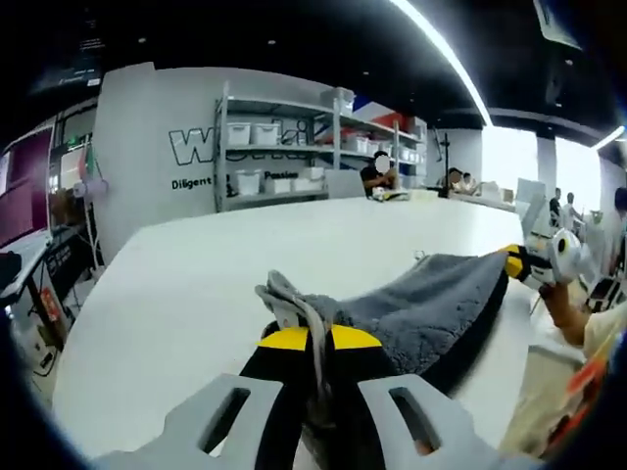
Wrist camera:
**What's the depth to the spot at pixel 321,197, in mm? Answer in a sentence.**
Measured from the camera, the spot at pixel 321,197 is 2879 millimeters away.

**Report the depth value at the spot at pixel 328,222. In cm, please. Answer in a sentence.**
The depth of the spot at pixel 328,222 is 75.4 centimeters.

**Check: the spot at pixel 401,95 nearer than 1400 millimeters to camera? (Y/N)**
N

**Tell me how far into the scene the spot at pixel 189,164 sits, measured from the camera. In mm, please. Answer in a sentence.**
The distance from the camera to the spot at pixel 189,164 is 2104 millimeters.

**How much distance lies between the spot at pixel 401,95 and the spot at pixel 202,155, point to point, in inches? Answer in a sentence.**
Measured point to point, the spot at pixel 401,95 and the spot at pixel 202,155 are 154.8 inches apart.

